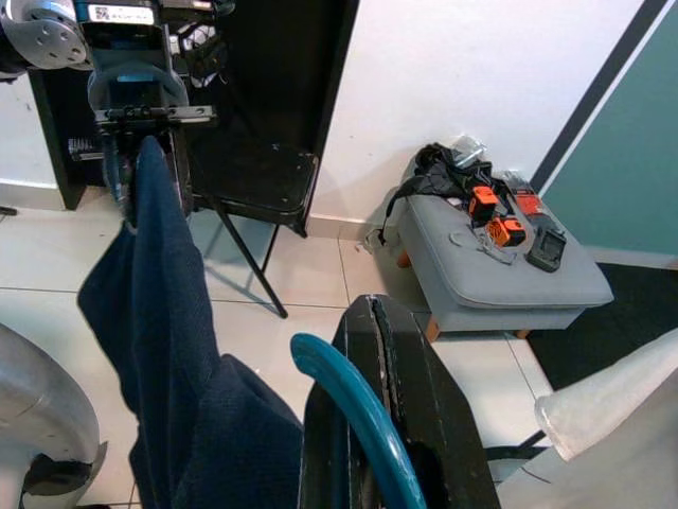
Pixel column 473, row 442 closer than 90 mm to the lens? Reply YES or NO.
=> YES.
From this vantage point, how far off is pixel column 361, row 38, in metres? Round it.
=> 1.15 m.
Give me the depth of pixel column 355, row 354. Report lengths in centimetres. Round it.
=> 8 cm.
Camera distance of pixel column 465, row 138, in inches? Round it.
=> 54 in.
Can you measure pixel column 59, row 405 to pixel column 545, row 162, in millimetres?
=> 1515 mm.
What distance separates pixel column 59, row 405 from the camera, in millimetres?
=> 549 mm.
